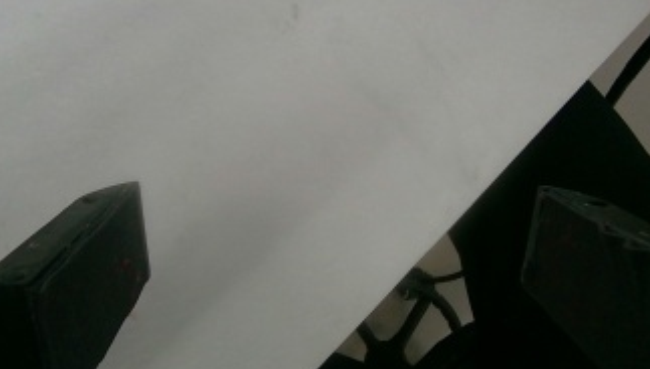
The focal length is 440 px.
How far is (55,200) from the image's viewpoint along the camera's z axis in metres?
0.152

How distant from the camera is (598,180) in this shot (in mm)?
435

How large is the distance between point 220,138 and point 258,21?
5.4 centimetres

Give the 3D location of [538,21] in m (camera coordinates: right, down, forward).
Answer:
(0.121, -0.093, 0.256)

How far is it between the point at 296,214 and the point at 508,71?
14.5 cm

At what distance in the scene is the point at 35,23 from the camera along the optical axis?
0.150 meters

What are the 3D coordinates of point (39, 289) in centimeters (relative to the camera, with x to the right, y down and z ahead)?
(-4.0, 1.5, 5.8)

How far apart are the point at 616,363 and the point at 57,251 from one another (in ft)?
0.302

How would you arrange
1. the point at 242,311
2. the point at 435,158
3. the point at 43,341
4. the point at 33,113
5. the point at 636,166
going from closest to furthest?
the point at 43,341, the point at 33,113, the point at 242,311, the point at 435,158, the point at 636,166

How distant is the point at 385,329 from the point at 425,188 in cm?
85.8

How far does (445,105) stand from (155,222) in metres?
0.151

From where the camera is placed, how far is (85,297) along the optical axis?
7.0 centimetres

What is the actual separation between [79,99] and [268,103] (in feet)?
0.243

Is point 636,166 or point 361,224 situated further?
point 636,166

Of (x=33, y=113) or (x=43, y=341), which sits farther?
(x=33, y=113)

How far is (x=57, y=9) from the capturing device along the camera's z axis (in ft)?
0.500

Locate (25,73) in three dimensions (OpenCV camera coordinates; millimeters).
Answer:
(-108, -40, 148)

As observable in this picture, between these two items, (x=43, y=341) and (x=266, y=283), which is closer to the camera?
(x=43, y=341)

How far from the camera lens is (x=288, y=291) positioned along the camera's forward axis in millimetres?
190

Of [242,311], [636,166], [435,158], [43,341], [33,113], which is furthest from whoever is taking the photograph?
[636,166]

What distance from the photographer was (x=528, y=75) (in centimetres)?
25.2

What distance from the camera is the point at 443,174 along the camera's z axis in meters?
0.226

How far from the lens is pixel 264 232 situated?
0.185m
